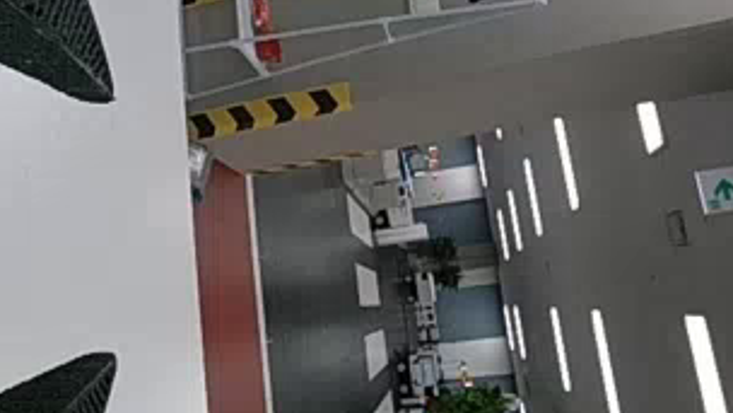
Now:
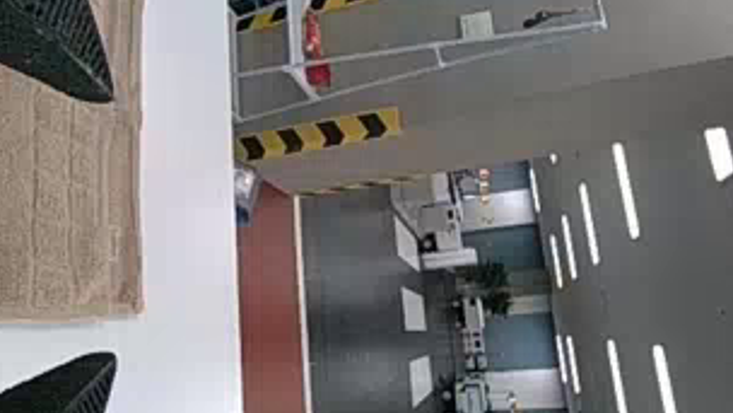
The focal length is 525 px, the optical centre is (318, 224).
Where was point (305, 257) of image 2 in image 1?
[259, 235]
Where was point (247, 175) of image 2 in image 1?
[198, 153]
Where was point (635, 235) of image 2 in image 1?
[575, 207]
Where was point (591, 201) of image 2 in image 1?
[535, 175]
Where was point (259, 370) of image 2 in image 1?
[216, 349]
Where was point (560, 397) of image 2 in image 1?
[508, 363]
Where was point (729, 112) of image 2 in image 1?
[658, 87]
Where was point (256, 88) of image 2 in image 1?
[205, 64]
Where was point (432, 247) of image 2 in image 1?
[384, 223]
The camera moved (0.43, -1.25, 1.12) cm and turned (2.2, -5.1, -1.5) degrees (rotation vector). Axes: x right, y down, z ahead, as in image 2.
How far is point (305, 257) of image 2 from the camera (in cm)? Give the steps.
Same point in image 1: (259, 235)
Lens distortion: small
Without the rotation = (259, 235) rotated by (-2.2, 5.1, 1.5) degrees = (305, 254)
Shift in y = 254 − 257 = -3 px, too small to triangulate
Depth by eye ≈ 348.7 cm
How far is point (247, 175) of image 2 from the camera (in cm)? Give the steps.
Same point in image 1: (198, 153)
Lens distortion: small
Without the rotation = (198, 153) rotated by (-2.2, 5.1, 1.5) degrees = (248, 172)
Shift in y = 172 − 175 = -3 px, too small to triangulate
Depth by eye ≈ 228.0 cm
